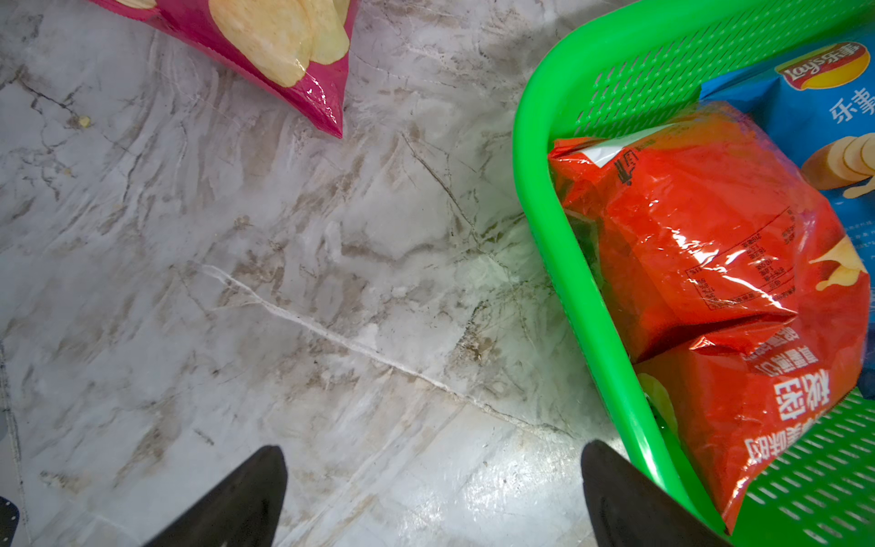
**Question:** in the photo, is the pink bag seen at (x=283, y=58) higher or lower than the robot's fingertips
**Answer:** higher

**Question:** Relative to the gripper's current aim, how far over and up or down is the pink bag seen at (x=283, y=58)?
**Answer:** 8.9 centimetres left; 11.8 centimetres up

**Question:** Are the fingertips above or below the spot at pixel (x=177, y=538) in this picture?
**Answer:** above

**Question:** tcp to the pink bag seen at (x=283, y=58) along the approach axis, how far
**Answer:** about 16.0 centimetres

